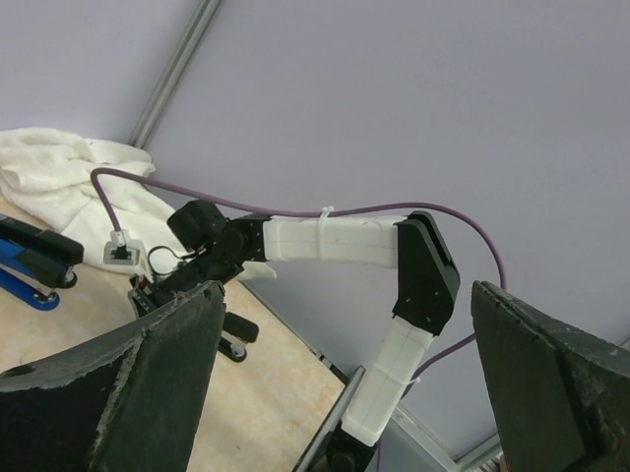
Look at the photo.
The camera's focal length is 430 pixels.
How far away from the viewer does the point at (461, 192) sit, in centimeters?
77.1 centimeters.
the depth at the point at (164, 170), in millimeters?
1036 millimeters.
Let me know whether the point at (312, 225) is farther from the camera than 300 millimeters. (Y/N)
Y.
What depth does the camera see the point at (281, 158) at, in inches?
35.6 inches.
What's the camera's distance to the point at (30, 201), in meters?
0.728 meters.
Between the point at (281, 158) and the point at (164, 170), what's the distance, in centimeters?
31.3 centimeters.
